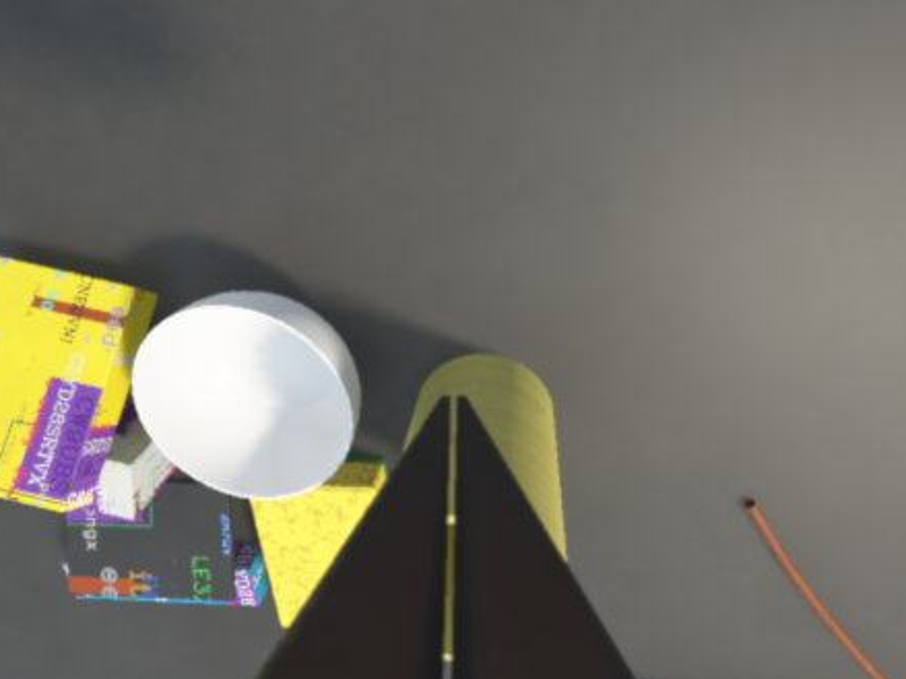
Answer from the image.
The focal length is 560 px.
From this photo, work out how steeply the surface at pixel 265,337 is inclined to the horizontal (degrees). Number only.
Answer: 0
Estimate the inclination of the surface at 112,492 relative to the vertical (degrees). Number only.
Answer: 90
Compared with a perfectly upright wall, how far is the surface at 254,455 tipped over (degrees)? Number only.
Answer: 22
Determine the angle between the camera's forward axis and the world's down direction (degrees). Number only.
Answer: 28
